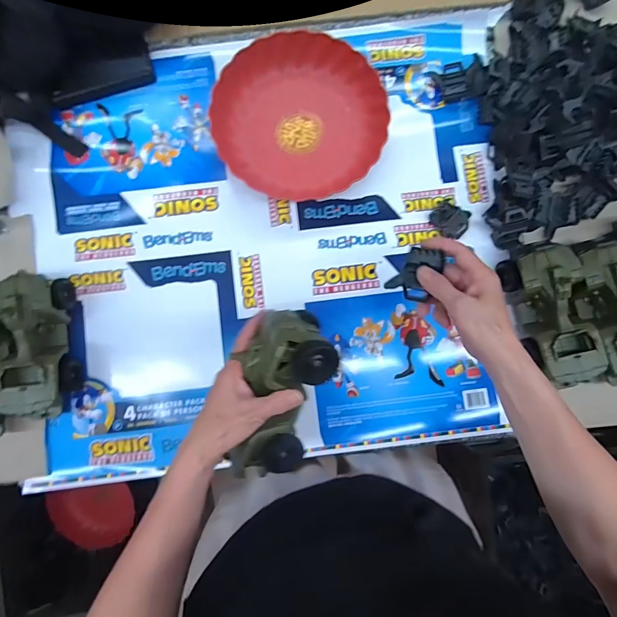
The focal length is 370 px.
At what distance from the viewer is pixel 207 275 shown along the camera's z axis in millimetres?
546

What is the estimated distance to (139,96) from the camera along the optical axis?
0.563 meters

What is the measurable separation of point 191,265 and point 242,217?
0.104 meters

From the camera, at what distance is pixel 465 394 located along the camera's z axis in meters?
0.532

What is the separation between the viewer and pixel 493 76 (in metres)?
0.532

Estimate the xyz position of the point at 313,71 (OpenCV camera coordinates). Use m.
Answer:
(0.007, -0.350, 0.549)

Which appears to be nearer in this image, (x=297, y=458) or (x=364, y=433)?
(x=297, y=458)

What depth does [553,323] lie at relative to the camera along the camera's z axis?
486mm

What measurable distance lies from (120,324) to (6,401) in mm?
158

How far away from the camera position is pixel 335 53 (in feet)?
1.747

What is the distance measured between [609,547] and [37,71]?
84.4cm

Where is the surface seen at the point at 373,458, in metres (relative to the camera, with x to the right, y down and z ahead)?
(0.084, 0.195, 0.483)

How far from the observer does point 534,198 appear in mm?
509

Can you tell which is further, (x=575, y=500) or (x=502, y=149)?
(x=502, y=149)

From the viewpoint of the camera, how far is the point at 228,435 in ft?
1.123

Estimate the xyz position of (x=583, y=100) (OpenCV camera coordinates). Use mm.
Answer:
(354, -268, 479)

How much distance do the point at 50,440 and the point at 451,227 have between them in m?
0.641

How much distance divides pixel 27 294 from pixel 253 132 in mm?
374

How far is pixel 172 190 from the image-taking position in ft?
1.805

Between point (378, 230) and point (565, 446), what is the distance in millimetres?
346

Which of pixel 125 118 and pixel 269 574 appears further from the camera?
pixel 125 118
